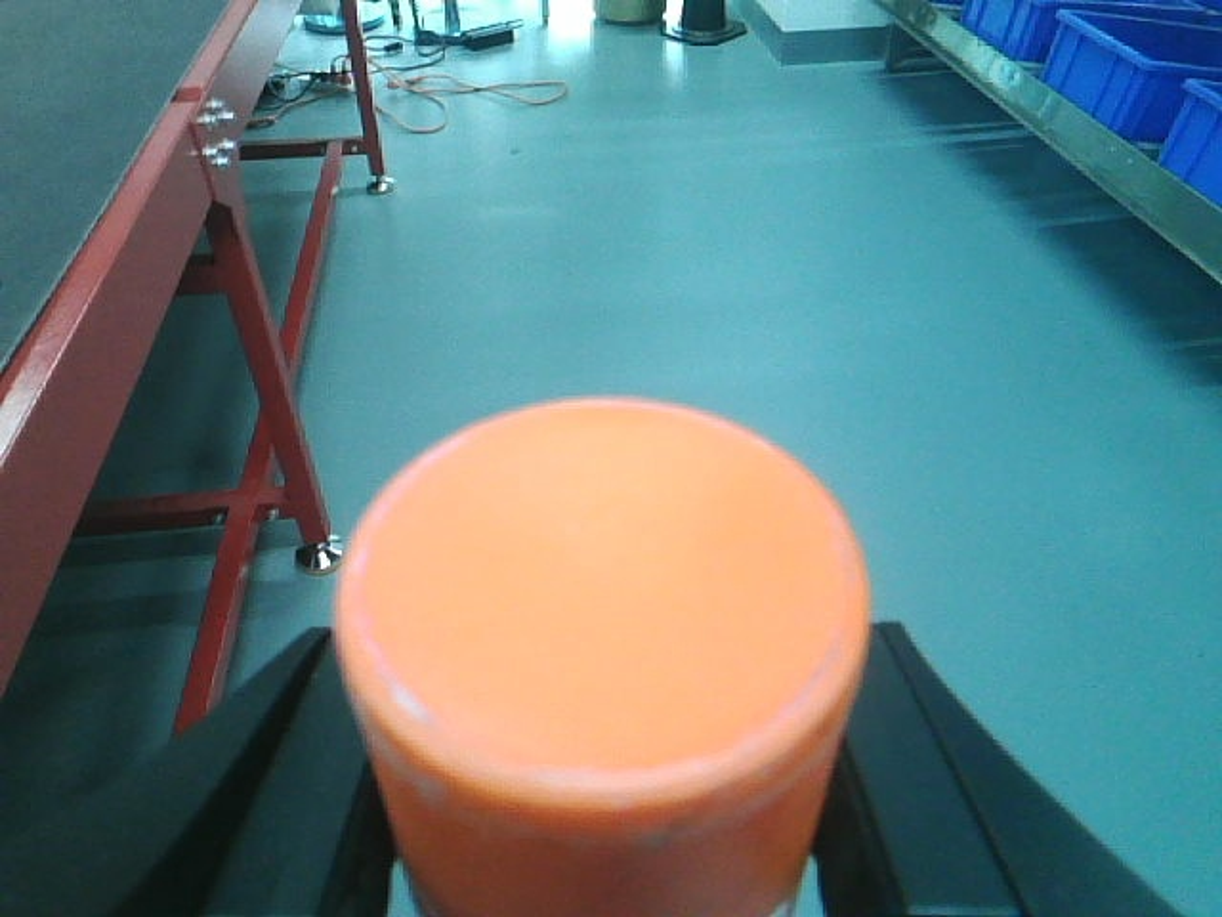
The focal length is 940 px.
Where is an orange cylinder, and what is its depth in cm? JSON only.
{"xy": [602, 575], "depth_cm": 8.7}
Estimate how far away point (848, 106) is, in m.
3.254
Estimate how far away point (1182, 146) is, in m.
1.674
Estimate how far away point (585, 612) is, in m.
0.084
